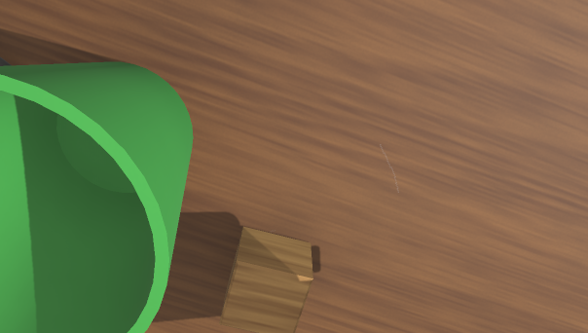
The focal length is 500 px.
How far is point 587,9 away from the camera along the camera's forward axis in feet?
0.570

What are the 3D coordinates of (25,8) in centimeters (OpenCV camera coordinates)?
(-9.2, -5.4, 17.3)

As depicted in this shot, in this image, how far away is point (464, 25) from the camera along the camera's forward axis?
0.175 meters

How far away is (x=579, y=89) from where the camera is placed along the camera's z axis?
0.183 metres

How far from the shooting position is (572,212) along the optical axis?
0.200 m

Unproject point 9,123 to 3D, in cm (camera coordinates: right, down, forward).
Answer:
(-8.8, -1.3, 15.4)

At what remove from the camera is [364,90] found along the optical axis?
7.20 inches

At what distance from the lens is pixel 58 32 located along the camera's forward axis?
0.576 ft

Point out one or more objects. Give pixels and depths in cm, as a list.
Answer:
- cup (28,214): 16.0 cm
- cube (268,284): 17.8 cm

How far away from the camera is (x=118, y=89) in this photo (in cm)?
12.7

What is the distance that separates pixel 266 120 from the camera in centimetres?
18.7
